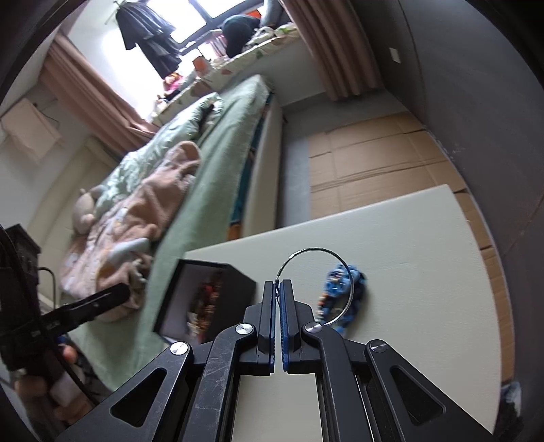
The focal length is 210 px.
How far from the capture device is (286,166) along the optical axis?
114.8cm

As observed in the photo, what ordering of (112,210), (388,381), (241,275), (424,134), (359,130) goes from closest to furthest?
(388,381)
(241,275)
(424,134)
(112,210)
(359,130)

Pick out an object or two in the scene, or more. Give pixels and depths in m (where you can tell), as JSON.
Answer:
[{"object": "thin metal ring", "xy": [318, 277]}, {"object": "desk", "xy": [408, 238], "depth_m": 0.197}]

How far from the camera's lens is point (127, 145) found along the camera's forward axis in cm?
163.8

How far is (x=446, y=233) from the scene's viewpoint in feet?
0.566

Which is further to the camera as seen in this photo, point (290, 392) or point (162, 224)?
point (162, 224)

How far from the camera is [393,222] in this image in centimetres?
21.7

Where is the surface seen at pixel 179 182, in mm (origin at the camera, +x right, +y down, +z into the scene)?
(-257, -139, 510)

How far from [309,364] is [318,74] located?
155.5 centimetres

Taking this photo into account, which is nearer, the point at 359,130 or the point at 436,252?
the point at 436,252

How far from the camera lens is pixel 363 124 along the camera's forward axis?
1.033 m

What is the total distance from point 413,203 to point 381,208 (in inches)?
1.68

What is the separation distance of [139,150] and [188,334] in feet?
4.340

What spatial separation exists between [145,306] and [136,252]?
0.130m

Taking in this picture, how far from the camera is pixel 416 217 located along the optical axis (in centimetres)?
20.2

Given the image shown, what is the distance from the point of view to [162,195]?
1.615 feet

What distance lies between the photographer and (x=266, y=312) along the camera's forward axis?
9.3 centimetres

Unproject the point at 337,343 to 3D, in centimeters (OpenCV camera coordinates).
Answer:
(2.3, 4.0, 6.7)
